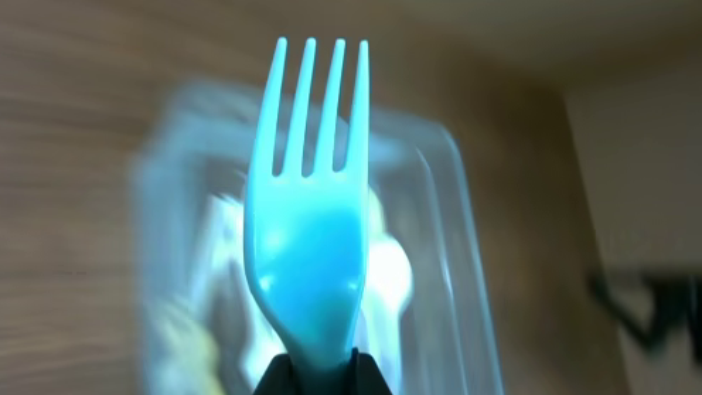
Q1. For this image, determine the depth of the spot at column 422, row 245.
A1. The spot at column 422, row 245 is at a depth of 0.524 m.

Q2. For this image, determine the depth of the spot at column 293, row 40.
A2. The spot at column 293, row 40 is at a depth of 0.462 m.

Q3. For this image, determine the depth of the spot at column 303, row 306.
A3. The spot at column 303, row 306 is at a depth of 0.096 m.

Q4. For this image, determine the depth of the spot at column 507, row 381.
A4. The spot at column 507, row 381 is at a depth of 0.575 m.

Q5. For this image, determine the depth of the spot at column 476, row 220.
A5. The spot at column 476, row 220 is at a depth of 0.619 m.

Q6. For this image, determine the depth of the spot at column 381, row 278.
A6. The spot at column 381, row 278 is at a depth of 0.437 m.

